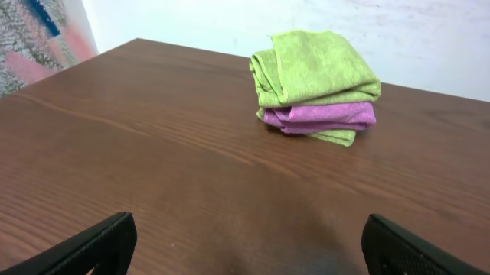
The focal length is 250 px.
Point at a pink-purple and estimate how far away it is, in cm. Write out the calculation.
Pixel: (325, 115)
Edge pixels: (265, 122), (374, 115)
Apparent size = √((374 - 265)² + (122 - 115)²) = 109 px
Real size ≈ 14.7 cm
Depth = focal length × real size / apparent size = 250 × 14.7 / 109 = 33.7 cm
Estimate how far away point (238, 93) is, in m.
0.482
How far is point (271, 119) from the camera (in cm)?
33.7
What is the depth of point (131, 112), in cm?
41.4
